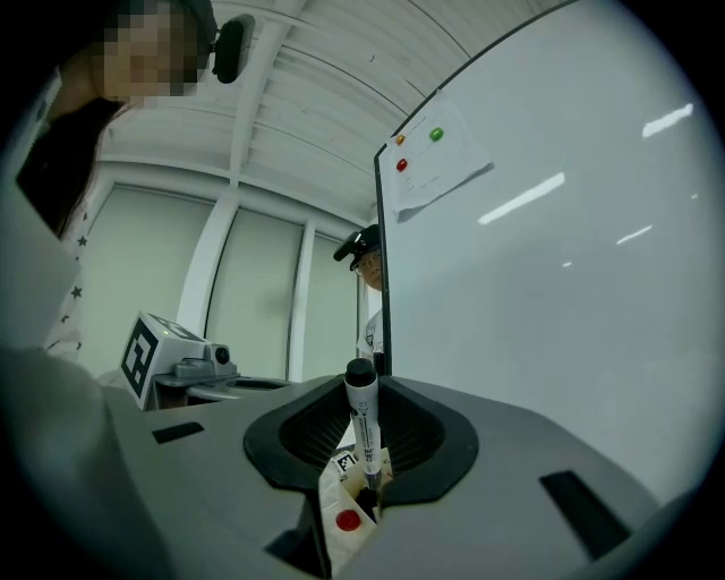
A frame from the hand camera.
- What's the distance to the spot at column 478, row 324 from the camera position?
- 0.169 m
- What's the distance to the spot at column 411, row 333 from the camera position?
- 0.250 m
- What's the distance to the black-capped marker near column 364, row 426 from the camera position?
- 0.094 m
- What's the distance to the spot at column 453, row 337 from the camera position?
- 0.192 m
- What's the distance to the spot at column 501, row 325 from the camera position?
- 0.147 m
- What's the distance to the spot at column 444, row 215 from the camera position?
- 0.229 m
